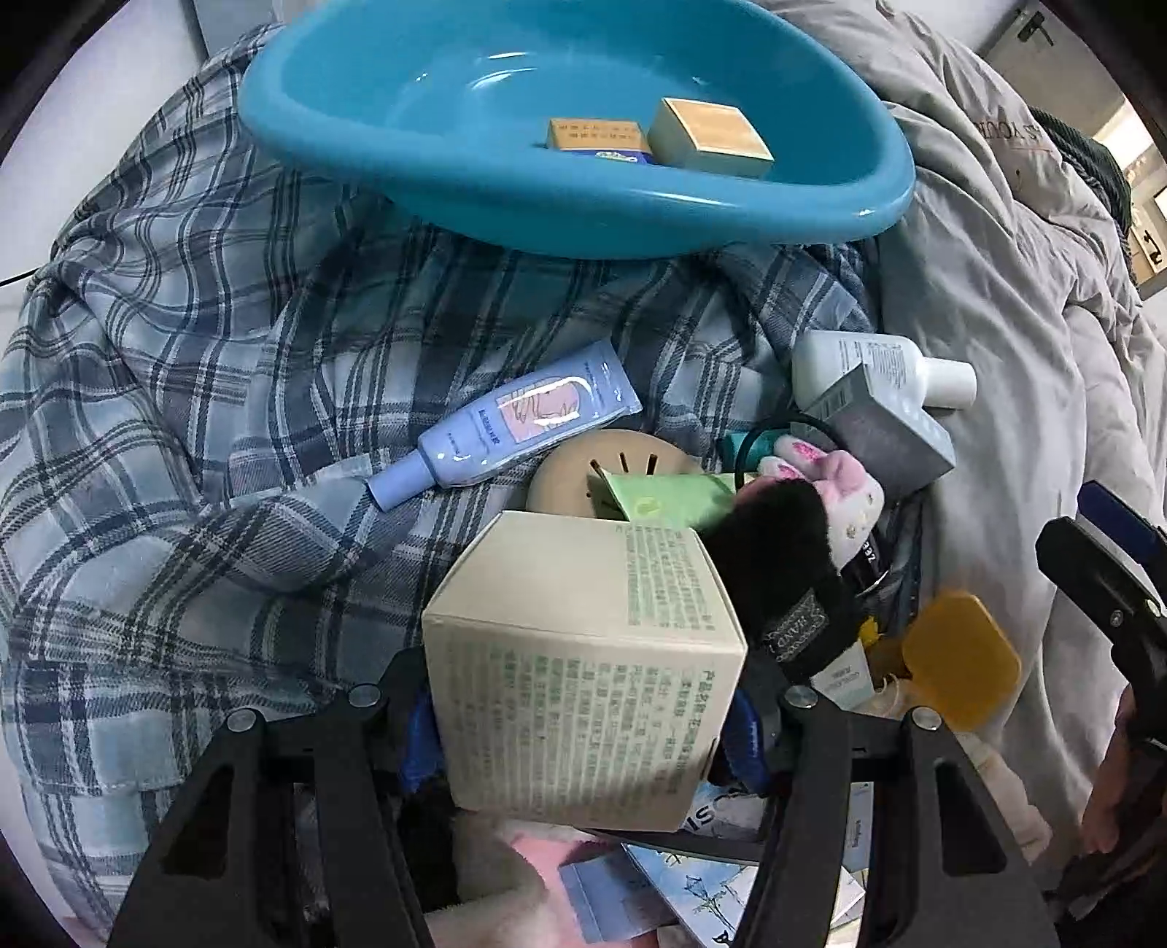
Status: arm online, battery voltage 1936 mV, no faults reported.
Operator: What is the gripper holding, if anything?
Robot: It is holding a cream-coloured box with green printed text.
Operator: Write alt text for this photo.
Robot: A black gripper works above a bed covered in plaid and grey fabric, with toiletries and other small items scattered near a blue basin.
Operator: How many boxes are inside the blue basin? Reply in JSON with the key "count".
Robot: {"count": 2}
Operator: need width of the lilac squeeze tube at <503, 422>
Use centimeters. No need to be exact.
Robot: 3 cm.
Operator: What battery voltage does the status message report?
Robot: The status message reports a battery voltage of 1936 mV.
